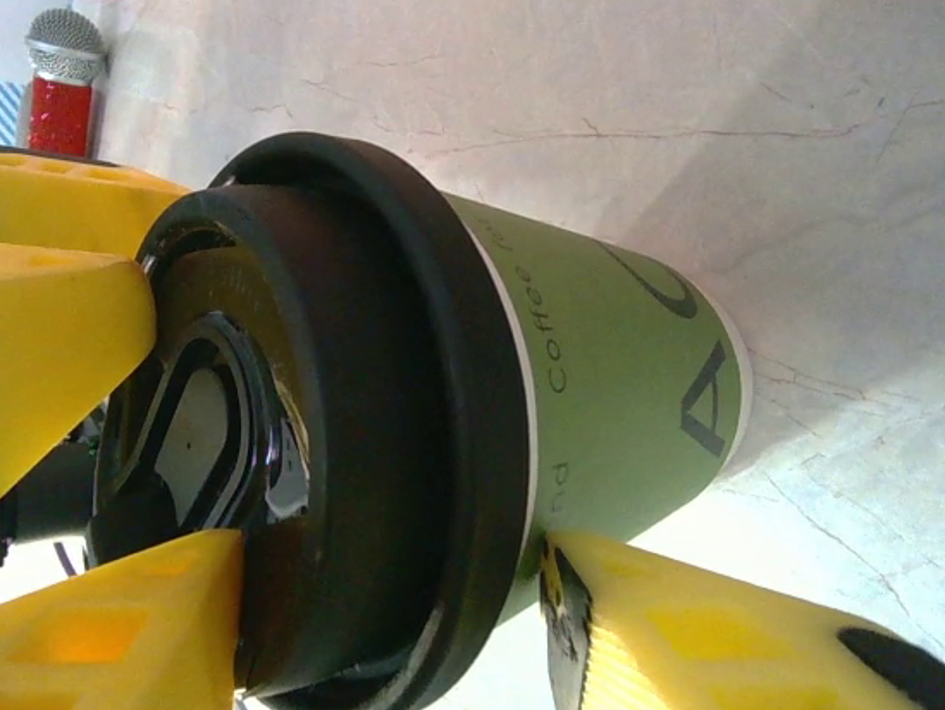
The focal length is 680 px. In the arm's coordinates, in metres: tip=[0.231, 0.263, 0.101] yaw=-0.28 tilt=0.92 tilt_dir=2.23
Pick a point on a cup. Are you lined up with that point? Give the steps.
Cup: at (603, 374)
Where the gripper would land, going straight down: (398, 562)
Offset right in the picture ~ 0.015 m
Offset up in the picture ~ 0.025 m
Picture right, in the arm's axes = (cos(yaw), sin(yaw)) = (cos(-0.28), sin(-0.28)) = (0.961, -0.276)
Picture up, in the arm's axes = (-sin(yaw), cos(yaw)) = (0.276, 0.961)
Move = offset right * picture right + offset up * picture up = 0.015 * (0.961, -0.276) + 0.025 * (0.276, 0.961) = (0.021, 0.020) m
New position = tip + move = (0.231, 0.263) + (0.021, 0.020) = (0.252, 0.283) m
Distance to move = sqrt(0.021**2 + 0.020**2) = 0.029 m
Lined up (within 0.02 m)? 0.029 >= 0.02, so no
